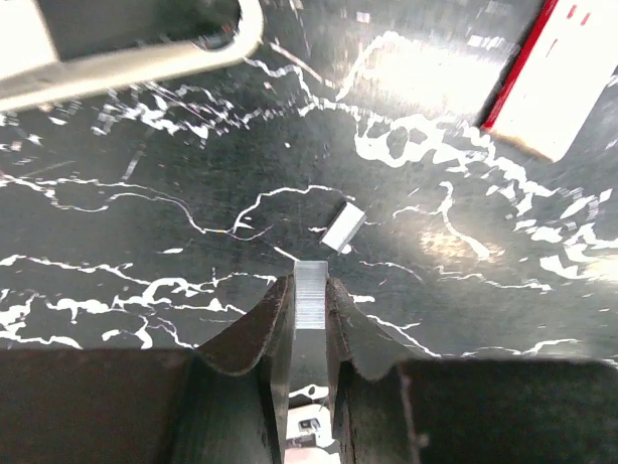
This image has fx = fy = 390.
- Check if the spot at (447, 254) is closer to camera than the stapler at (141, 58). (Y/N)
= N
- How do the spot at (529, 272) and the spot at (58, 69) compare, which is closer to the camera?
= spot at (58, 69)
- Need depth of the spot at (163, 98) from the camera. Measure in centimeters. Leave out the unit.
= 19.4
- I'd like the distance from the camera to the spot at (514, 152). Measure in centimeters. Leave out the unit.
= 20.1
